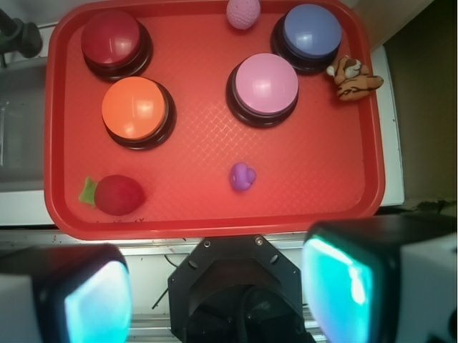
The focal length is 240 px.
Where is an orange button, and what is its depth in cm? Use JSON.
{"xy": [134, 107], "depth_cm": 25.0}
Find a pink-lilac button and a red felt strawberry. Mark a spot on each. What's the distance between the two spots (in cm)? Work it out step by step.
Pink-lilac button: pixel (266, 85), depth ~ 25.5 cm
Red felt strawberry: pixel (119, 195), depth ~ 24.4 cm
Gap in the image plane ~ 19.6 cm
Depth gap = 25.5 - 24.4 = 1.1 cm
Total distance = sqrt(gap in the image plane**2 + depth gap**2) = sqrt(19.6**2 + 1.1**2) = 19.6 cm
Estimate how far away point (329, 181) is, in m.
0.284
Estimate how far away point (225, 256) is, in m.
0.267
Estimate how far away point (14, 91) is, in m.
0.288
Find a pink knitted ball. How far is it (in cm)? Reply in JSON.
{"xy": [243, 13], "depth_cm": 26.6}
